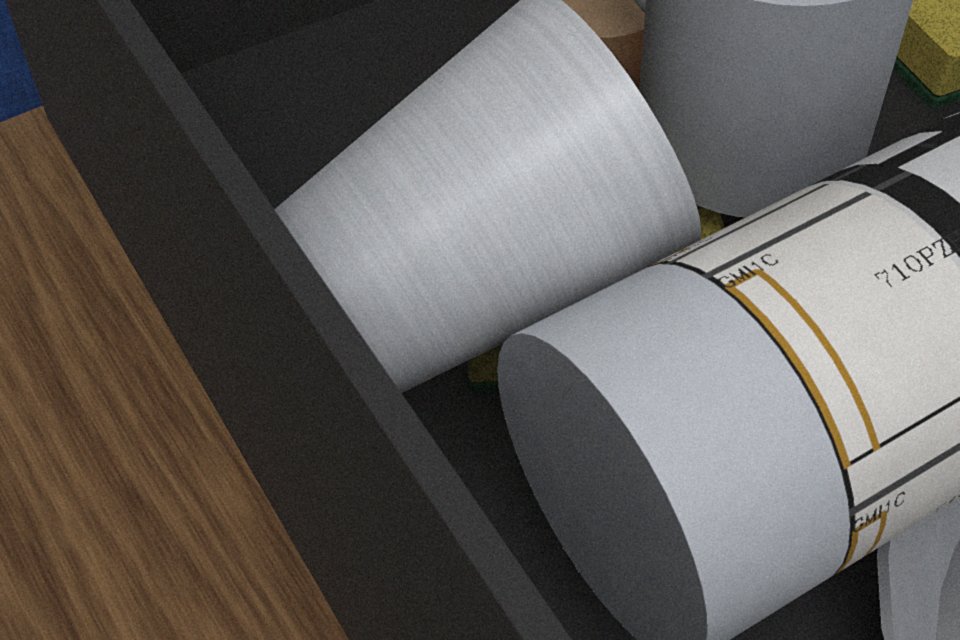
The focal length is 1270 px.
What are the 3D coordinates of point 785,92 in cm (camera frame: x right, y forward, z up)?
(8.5, 35.4, 6.4)

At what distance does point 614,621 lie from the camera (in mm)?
377

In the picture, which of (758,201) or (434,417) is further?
(434,417)

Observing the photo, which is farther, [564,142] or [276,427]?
[276,427]

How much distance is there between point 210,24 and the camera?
0.516 m

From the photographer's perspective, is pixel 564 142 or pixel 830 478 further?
pixel 564 142

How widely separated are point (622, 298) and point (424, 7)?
29.3 cm

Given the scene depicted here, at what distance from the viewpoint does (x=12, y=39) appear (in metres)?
0.597

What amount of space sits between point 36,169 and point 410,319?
0.252 m

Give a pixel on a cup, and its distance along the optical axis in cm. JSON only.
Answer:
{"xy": [494, 196], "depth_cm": 30.0}

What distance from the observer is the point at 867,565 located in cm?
38.9

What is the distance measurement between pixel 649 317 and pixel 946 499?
0.088 meters

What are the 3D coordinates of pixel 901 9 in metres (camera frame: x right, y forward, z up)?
(0.115, 0.346, 0.085)

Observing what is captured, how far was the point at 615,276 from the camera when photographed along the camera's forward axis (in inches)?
12.67

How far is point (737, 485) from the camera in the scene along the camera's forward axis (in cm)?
26.8

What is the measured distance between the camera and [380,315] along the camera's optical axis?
0.998ft

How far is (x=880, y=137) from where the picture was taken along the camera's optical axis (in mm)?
503

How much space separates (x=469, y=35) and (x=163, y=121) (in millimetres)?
277
